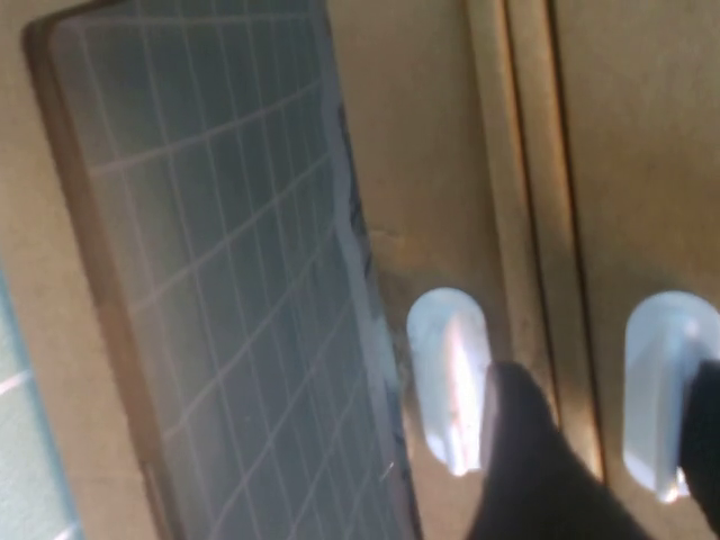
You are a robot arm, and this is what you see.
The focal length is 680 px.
[request] What distance separates the point at (426, 219) from the camera?
[reply] 13.3 cm
[request] In this picture, how far from the camera is the point at (699, 407)?
[reply] 11.1 cm
[request] Can you measure the point at (655, 485) to the point at (677, 353)?
[reply] 2.4 cm
[request] Tell me how much more distant the point at (105, 509) is than the point at (709, 419).
[reply] 8.6 cm
